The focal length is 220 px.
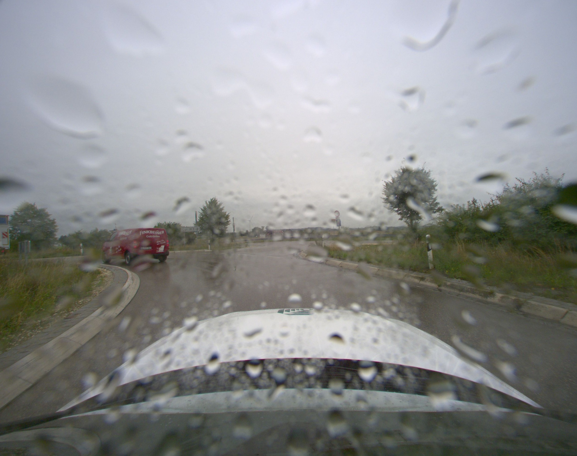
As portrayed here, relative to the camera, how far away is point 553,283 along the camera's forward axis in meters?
4.48

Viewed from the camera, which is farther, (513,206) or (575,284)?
(513,206)

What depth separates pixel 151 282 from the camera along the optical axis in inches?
275

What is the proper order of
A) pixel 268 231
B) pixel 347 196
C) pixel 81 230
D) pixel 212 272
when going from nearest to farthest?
1. pixel 212 272
2. pixel 347 196
3. pixel 81 230
4. pixel 268 231

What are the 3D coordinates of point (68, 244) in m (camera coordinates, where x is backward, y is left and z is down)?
(-29.32, 30.43, 2.43)

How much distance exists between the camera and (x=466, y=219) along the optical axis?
10309 millimetres

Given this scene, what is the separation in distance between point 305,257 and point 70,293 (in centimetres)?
923

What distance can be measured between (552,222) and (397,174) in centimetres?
858

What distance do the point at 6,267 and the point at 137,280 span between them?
415cm

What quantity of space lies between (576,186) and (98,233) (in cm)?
4274

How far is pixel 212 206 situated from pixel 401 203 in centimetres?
2209

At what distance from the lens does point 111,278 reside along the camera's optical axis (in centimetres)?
713

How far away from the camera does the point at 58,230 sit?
86.1 ft

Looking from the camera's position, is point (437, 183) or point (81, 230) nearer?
point (437, 183)

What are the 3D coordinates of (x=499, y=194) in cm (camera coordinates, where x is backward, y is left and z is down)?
(-1155, -1106, -173)

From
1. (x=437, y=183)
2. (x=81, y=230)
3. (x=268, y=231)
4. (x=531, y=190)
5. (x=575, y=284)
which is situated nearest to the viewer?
(x=575, y=284)

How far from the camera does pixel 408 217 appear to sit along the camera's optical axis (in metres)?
15.5

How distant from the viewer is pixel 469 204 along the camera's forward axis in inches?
416

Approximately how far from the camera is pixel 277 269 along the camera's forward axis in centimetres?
829

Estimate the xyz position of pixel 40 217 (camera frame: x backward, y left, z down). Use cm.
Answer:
(-2526, 2949, -105)

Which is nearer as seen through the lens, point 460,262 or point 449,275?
point 449,275

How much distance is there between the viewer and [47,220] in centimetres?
2670

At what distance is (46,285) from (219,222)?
2293 centimetres
